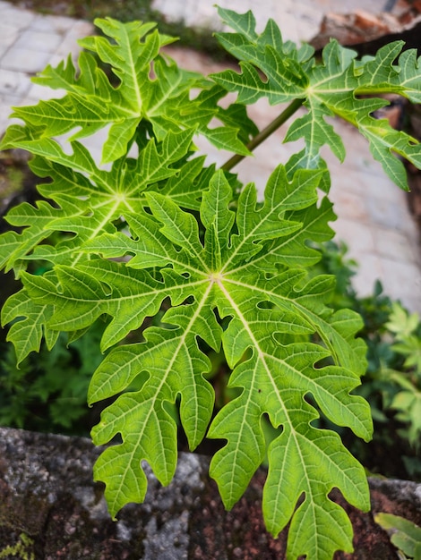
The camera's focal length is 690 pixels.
<question>What would you say the width of the plant stem at (265, 132) is?</question>
<answer>11 millimetres</answer>
<question>How far is the plant stem at (265, 132) away from the large papaya leaf at (245, 343)?</question>
<answer>316 millimetres</answer>
<question>real length of the large papaya leaf at (245, 343)?</question>
<answer>399 millimetres</answer>
<question>What distance is the large papaya leaf at (245, 343) from the camera at?</question>
<answer>693 millimetres</answer>
<question>camera to the plant stem at (265, 132) distance pls</question>
<answer>879 millimetres</answer>
